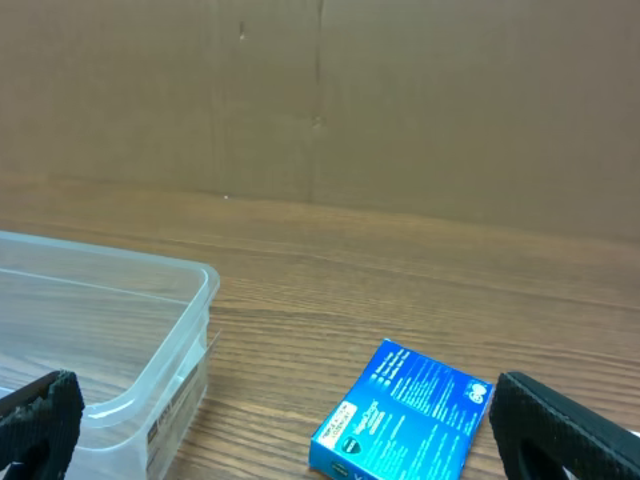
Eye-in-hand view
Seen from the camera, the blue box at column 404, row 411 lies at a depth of 28.3 centimeters.
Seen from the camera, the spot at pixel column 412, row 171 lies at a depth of 59.2 centimeters.
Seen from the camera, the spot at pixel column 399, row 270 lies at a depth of 49.5 centimeters.
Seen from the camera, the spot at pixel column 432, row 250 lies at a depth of 54.1 centimeters.
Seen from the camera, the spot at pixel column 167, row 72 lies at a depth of 57.4 centimeters.
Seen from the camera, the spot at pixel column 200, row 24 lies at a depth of 53.8 centimeters.
